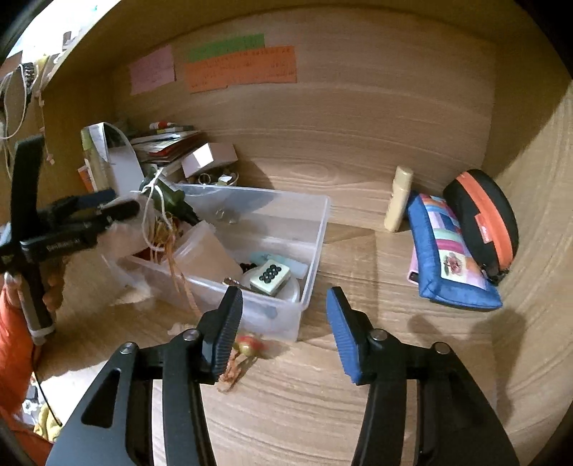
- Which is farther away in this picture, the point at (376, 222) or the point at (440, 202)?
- the point at (376, 222)
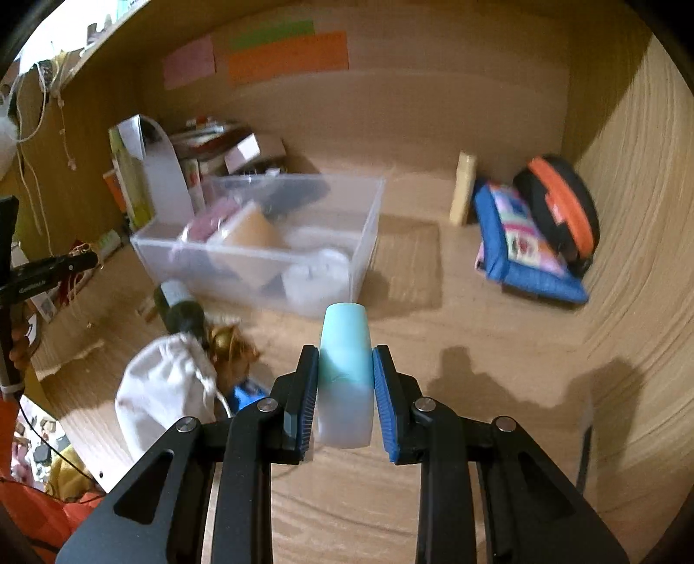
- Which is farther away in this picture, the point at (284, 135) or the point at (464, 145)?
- the point at (284, 135)
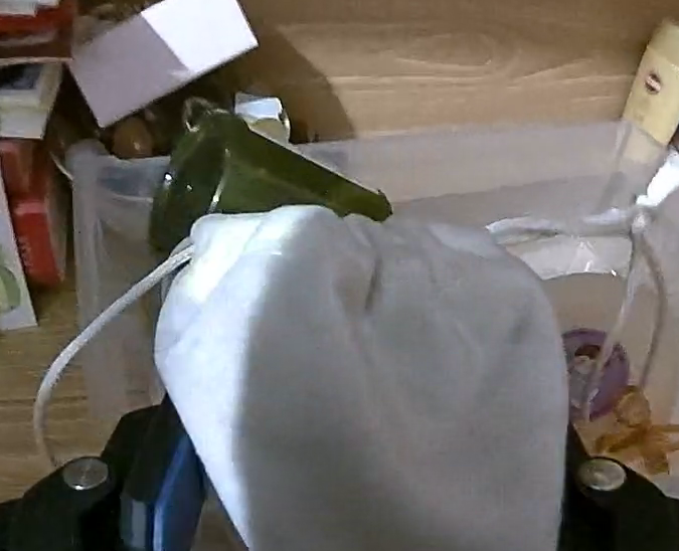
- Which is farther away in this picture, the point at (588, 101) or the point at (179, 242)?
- the point at (588, 101)
